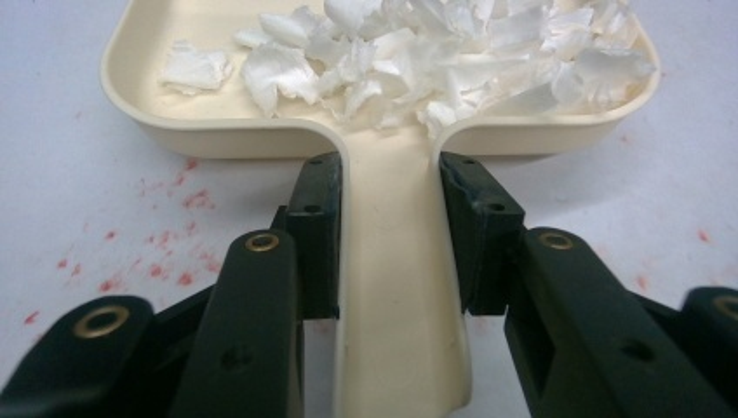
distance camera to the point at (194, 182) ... 13.2 cm
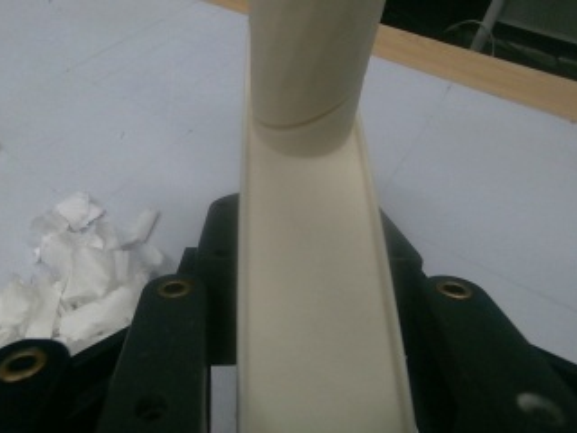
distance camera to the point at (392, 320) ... 7.2 cm
